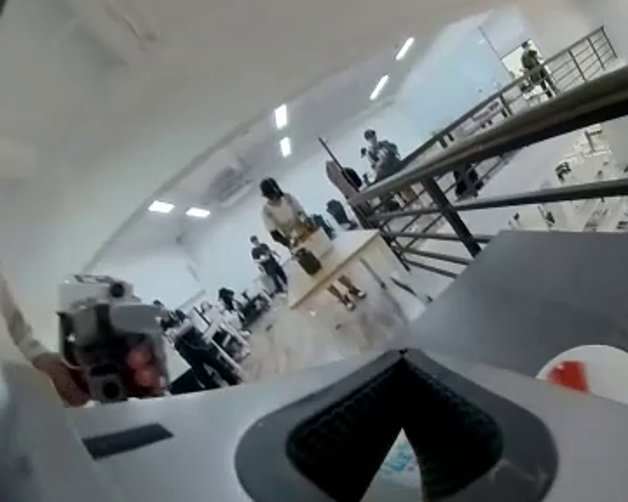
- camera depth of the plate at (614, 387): 0.136 metres.
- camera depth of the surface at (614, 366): 0.148 metres.
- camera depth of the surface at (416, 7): 2.059 metres.
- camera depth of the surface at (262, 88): 2.201 metres.
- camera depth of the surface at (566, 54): 2.315 metres.
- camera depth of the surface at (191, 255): 7.644 metres.
